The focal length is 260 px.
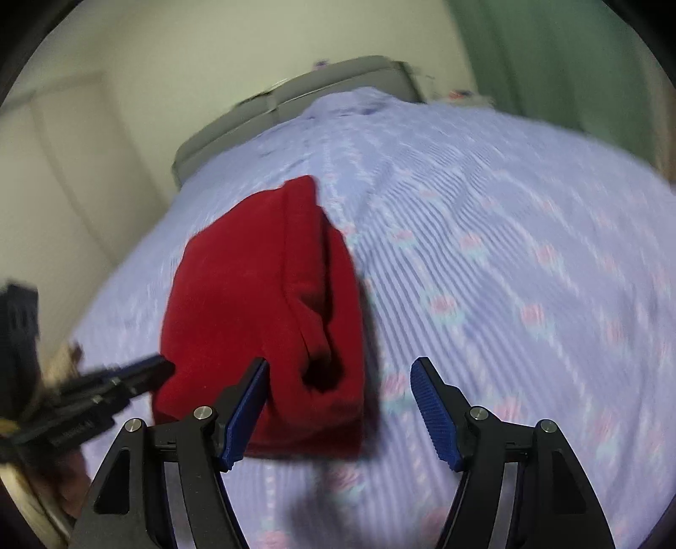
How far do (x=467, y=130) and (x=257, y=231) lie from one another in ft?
1.566

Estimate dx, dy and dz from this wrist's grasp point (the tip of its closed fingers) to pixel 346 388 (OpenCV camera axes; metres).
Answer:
(0.001, 0.008, -0.016)

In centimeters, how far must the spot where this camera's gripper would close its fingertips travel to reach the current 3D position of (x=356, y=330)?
1.8

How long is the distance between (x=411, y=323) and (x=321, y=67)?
2.084m

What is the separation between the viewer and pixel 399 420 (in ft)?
0.430

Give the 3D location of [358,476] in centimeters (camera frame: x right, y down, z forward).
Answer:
(0.9, 10.2, 11.7)

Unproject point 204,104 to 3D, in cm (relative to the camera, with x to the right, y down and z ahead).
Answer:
(-111.1, -151.3, 149.0)

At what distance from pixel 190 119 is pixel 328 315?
2.374 metres

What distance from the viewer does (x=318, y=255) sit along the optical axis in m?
0.151

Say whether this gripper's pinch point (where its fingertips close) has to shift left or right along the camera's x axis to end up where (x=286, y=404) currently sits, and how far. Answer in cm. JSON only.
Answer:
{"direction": "left", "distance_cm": 2.4}

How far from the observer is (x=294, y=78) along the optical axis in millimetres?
1366

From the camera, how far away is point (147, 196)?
1786 mm

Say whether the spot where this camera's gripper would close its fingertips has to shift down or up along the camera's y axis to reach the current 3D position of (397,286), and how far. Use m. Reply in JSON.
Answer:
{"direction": "up", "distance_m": 0.040}

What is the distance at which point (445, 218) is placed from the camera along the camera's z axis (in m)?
0.227

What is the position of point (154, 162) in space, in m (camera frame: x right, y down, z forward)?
(-1.739, -1.189, 1.740)

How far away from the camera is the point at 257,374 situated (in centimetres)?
9.7

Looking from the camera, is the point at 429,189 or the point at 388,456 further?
the point at 429,189

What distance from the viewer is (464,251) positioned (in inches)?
7.62

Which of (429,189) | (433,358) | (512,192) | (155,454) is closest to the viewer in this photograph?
(155,454)

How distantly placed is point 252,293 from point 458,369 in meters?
0.124

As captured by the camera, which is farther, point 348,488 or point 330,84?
point 330,84

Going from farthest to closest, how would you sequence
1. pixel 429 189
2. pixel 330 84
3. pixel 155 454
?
pixel 330 84, pixel 429 189, pixel 155 454

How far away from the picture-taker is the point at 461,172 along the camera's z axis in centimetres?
27.6

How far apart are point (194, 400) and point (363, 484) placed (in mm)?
108

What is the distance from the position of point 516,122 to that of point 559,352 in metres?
0.556

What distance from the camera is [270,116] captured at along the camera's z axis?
1426 millimetres
